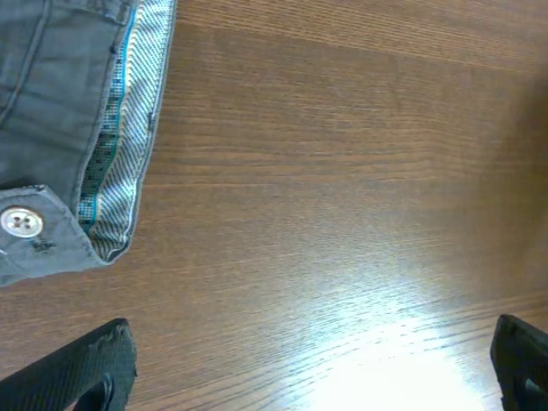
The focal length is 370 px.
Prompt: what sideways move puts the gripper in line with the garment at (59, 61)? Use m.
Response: Close to 0.126 m to the left.

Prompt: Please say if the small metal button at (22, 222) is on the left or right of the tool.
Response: Left, as far as I can tell.

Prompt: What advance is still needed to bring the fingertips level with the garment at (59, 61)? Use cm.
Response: The garment at (59, 61) is 12.2 cm ahead.

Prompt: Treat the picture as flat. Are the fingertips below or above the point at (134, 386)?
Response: In the picture, the fingertips are above the point at (134, 386).

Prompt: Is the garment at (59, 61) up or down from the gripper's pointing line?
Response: The gripper should go up.

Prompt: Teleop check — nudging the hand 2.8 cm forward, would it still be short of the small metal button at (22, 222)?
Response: Yes

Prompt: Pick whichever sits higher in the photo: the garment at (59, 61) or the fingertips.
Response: The garment at (59, 61) is higher in the photo.

